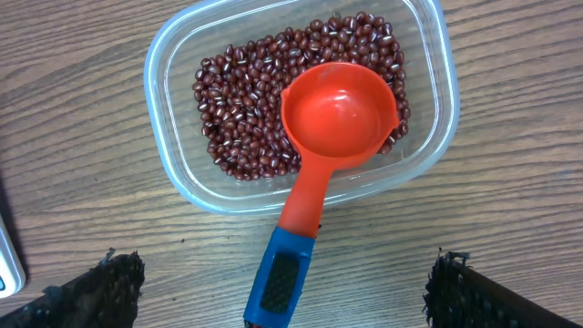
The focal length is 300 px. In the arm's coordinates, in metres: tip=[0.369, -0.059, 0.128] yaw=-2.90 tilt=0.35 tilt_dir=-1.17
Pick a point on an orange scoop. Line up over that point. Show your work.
Orange scoop: pixel (339, 107)
Where the gripper would land: (295, 224)
Offset right in the picture ≈ 0.025 m
Offset up in the picture ≈ 0.062 m
Picture right, in the arm's axes = (cos(yaw), sin(yaw)) = (cos(-2.90), sin(-2.90)) = (-0.971, -0.239)
Picture up, in the arm's axes = (-sin(yaw), cos(yaw)) = (0.239, -0.971)
Move = offset right × picture right + offset up × picture up = 0.025 × (-0.971, -0.239) + 0.062 × (0.239, -0.971) = (-0.009, -0.066) m
Goal = tip + move = (0.369, -0.059) + (-0.009, -0.066) = (0.360, -0.125) m
Length of the move = √((-0.009)² + (-0.066)²) = 0.067 m
Lined up to begin with (within 0.02 m)? 0.067 ≥ 0.02, so no
